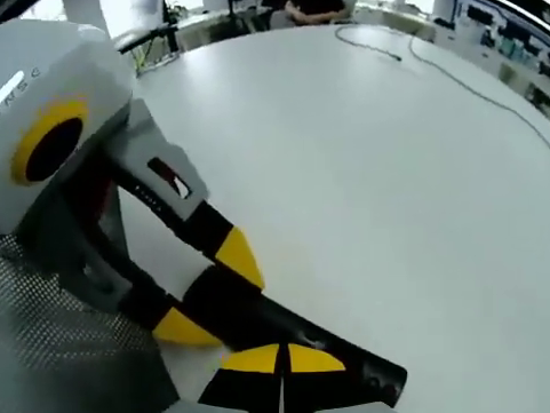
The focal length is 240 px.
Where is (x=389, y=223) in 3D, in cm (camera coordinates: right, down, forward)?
(9.4, 1.3, 18.4)

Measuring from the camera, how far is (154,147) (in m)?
0.101

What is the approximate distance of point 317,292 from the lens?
155 millimetres

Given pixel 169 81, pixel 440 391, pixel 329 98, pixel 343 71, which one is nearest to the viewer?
pixel 440 391

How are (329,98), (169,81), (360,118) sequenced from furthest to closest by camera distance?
(169,81)
(329,98)
(360,118)

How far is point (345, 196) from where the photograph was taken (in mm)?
205

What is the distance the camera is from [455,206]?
18.8 cm

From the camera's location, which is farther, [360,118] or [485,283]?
[360,118]

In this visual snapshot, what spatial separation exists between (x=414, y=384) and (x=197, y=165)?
275 millimetres

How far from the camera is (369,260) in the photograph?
0.166 meters

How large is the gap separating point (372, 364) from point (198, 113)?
352 mm

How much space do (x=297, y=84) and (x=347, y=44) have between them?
1.190 ft

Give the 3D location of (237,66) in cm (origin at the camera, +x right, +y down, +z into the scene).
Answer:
(-8.0, -29.7, 44.7)

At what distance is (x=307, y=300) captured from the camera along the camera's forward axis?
0.499 ft

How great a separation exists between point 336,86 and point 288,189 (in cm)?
24.0

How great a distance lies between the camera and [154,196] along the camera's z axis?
103 mm

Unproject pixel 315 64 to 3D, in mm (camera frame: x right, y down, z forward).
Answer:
(78, -288, 423)

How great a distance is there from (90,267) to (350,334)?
153 millimetres

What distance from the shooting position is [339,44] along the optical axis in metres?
0.547

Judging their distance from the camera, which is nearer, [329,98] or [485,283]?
[485,283]

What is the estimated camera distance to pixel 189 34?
2.017 metres

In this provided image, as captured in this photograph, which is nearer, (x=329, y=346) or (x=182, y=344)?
(x=329, y=346)

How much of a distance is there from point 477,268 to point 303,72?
1.321ft
